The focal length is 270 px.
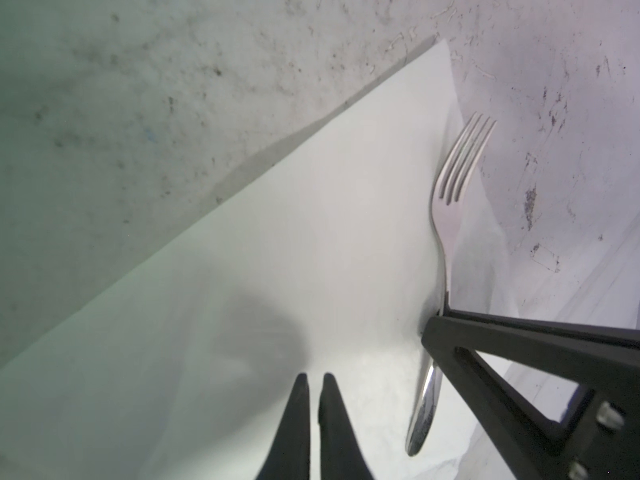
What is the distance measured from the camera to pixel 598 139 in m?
0.240

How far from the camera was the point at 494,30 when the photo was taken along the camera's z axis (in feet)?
0.487

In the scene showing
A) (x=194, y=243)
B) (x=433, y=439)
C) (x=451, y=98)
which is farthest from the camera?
(x=433, y=439)

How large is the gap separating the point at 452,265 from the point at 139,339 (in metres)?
0.144

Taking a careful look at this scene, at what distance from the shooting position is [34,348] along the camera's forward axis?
2.67 inches

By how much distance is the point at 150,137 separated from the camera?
7.6 centimetres

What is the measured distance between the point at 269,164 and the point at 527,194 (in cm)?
18.6

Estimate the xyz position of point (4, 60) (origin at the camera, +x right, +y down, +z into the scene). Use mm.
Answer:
(-72, -38, 60)

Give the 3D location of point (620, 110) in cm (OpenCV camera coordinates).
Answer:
(28.9, -11.7, 25.9)

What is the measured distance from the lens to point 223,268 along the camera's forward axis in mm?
88

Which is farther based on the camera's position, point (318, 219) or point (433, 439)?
point (433, 439)

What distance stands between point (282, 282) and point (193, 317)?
0.030 m

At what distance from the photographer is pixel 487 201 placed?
6.38 inches

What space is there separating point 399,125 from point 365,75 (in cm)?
2.5

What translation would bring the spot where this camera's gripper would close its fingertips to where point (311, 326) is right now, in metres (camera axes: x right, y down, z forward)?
(-0.002, -0.018, 0.012)

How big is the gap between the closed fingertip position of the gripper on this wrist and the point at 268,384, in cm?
1.9

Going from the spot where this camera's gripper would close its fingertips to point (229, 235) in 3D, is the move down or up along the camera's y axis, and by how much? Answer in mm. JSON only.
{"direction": "up", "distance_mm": 51}

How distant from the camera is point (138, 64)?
73mm

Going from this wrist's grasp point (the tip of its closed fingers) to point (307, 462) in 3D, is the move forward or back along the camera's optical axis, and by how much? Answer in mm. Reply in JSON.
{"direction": "back", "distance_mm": 25}

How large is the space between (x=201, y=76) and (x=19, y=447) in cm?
10.4

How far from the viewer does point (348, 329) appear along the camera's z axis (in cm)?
11.7

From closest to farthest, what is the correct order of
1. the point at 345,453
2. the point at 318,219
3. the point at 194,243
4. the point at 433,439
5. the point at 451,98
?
the point at 345,453 < the point at 194,243 < the point at 318,219 < the point at 451,98 < the point at 433,439

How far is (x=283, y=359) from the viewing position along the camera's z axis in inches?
4.01

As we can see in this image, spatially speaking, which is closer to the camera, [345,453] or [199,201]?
[345,453]

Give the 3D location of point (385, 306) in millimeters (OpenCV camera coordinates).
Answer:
(30, 29, 126)

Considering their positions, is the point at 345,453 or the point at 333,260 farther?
the point at 333,260

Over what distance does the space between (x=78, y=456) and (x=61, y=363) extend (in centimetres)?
2.6
